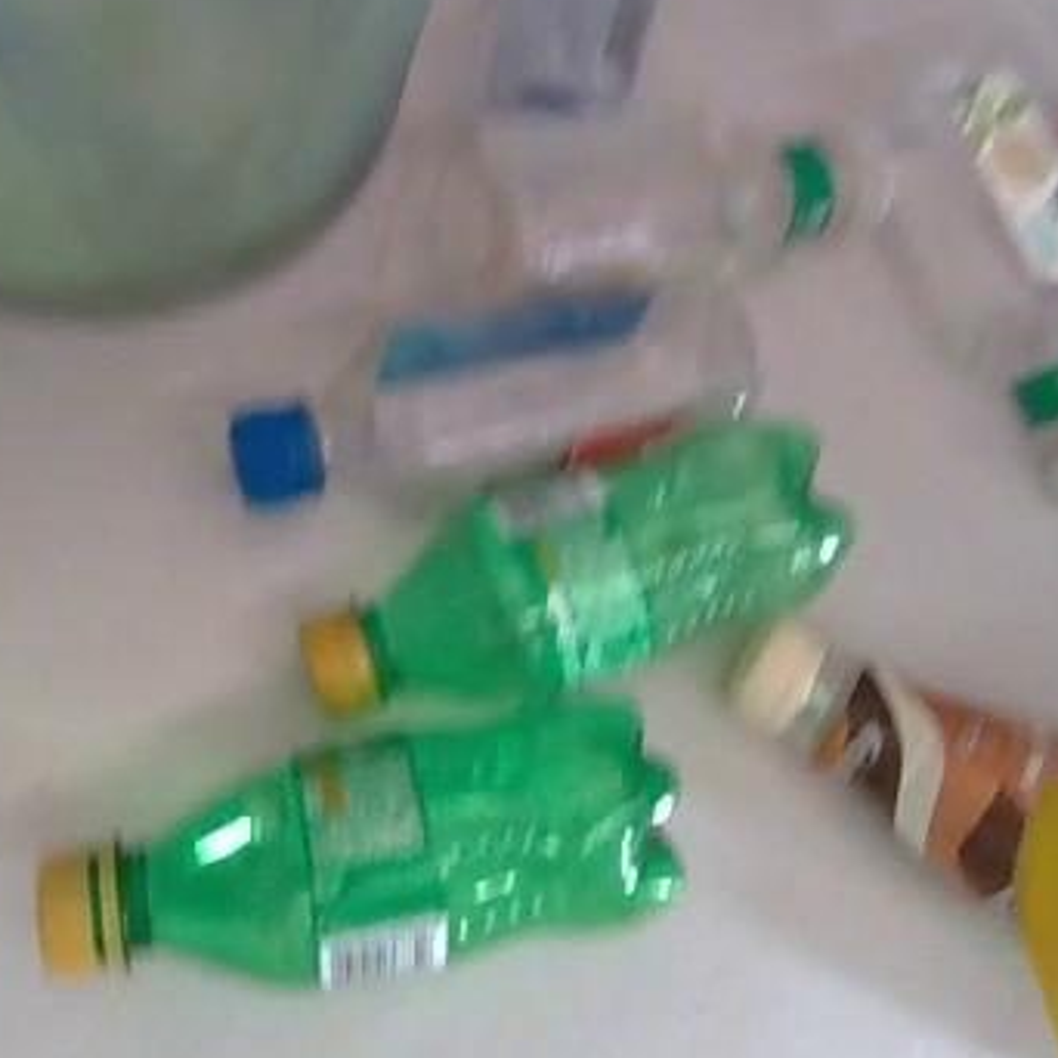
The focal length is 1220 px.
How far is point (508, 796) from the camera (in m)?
0.303
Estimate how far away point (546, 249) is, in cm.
37.4
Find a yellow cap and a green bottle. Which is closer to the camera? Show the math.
Yellow cap: at (335, 641), depth ≈ 33.5 cm
Green bottle: at (382, 858), depth ≈ 28.8 cm
Compare the depths: 28.8 < 33.5
Closer: green bottle
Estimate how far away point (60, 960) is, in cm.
28.6
